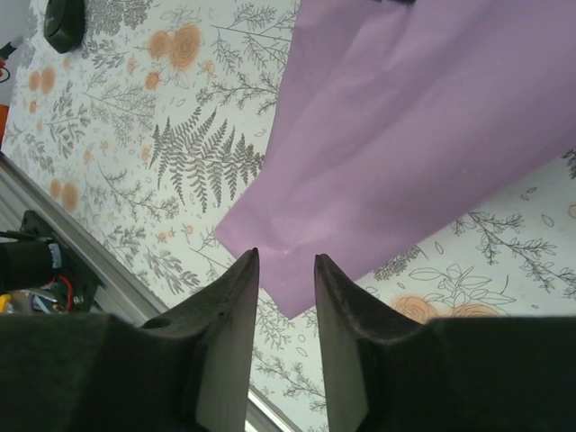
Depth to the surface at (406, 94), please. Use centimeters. 19.0 centimeters
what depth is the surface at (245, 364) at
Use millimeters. 106 millimeters
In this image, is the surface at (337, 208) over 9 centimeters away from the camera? Yes
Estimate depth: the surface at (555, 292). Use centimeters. 20.5 centimeters
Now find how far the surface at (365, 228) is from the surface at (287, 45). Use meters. 0.185 meters
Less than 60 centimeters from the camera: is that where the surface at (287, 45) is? Yes
